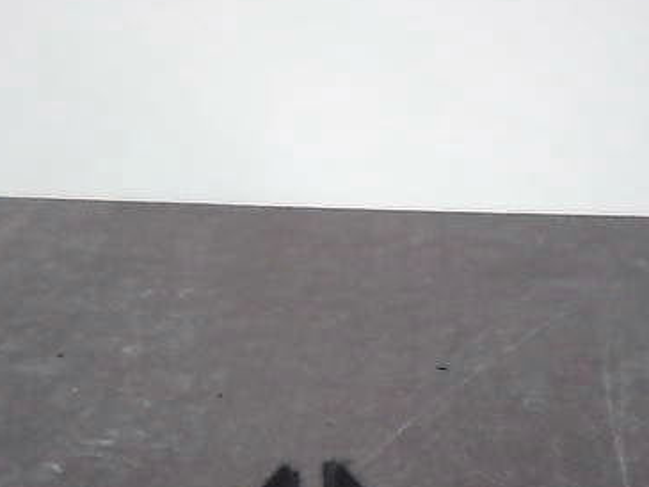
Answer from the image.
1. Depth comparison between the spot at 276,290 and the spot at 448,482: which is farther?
The spot at 276,290.
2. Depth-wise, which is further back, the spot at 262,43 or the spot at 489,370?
The spot at 262,43.
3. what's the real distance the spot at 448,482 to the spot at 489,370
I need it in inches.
Approximately 4.5 inches.
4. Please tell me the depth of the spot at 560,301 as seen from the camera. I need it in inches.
Approximately 22.2 inches.
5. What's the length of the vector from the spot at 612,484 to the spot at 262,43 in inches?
Approximately 18.4 inches.
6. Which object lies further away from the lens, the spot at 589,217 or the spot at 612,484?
The spot at 589,217.
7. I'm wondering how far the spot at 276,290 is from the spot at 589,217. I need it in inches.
Approximately 13.0 inches.
